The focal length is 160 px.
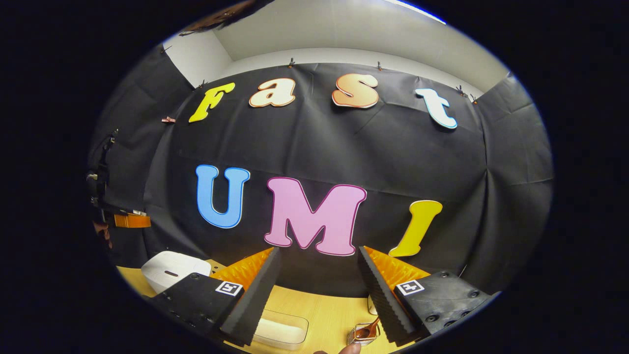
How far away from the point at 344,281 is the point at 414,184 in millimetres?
542

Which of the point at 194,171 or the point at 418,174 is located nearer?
the point at 418,174

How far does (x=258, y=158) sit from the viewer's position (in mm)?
565

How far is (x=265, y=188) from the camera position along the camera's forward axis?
55.1cm

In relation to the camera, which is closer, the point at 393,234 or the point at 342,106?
the point at 393,234

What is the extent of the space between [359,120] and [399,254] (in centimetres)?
64.4

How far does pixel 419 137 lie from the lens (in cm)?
50.5

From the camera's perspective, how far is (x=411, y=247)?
516 mm

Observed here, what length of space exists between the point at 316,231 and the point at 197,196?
0.559 metres

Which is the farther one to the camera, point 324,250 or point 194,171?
point 194,171

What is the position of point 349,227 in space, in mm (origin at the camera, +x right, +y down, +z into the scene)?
(118, 180, 517)

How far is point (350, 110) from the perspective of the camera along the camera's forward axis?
55.8 cm

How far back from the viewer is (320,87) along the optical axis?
1.962ft

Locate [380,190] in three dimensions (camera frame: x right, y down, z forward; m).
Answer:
(0.227, 0.033, 0.514)

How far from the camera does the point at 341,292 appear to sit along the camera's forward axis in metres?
0.559

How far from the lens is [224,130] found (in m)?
0.589

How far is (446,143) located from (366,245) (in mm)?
587

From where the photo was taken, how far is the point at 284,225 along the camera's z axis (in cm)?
53.8

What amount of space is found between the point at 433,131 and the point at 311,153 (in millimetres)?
534

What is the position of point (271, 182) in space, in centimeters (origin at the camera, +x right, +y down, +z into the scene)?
(-15.5, 0.2, 54.5)

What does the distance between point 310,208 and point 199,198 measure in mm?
516
